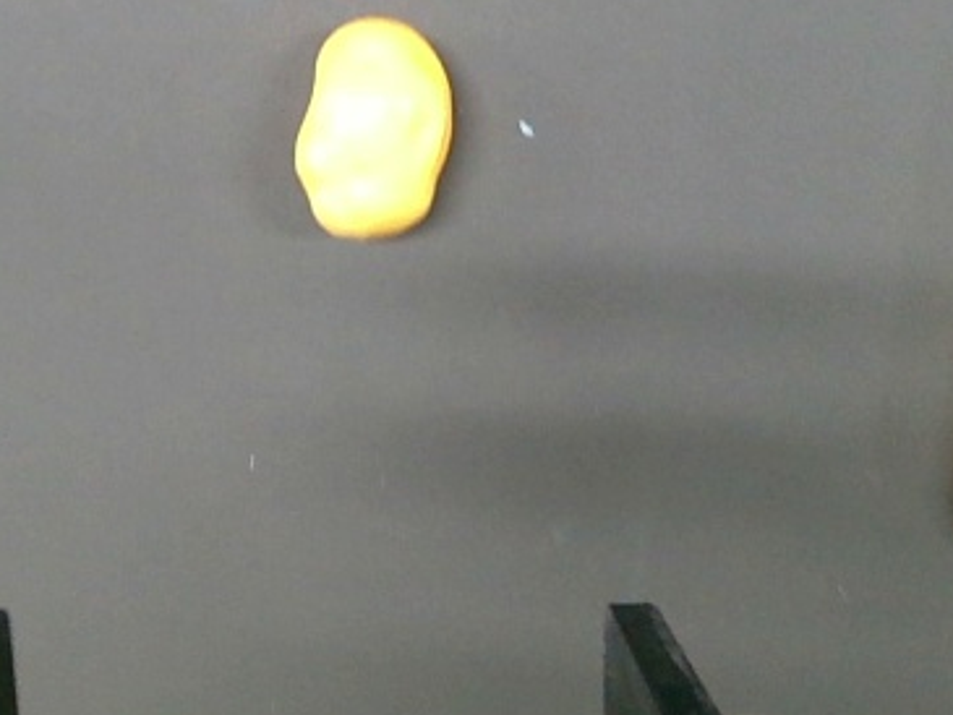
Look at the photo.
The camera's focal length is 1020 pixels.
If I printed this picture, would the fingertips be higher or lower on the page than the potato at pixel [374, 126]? lower
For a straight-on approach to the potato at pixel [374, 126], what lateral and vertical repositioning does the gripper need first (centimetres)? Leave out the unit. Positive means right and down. (1, -11)
